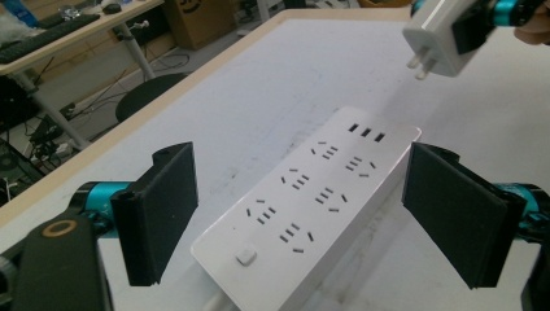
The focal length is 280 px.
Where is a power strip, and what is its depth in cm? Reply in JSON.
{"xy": [267, 250], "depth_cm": 20.2}
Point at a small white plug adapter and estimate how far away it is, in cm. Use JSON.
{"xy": [428, 35], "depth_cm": 17.0}
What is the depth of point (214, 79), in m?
0.487
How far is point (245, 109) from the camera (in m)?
0.397
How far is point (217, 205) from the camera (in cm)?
28.1
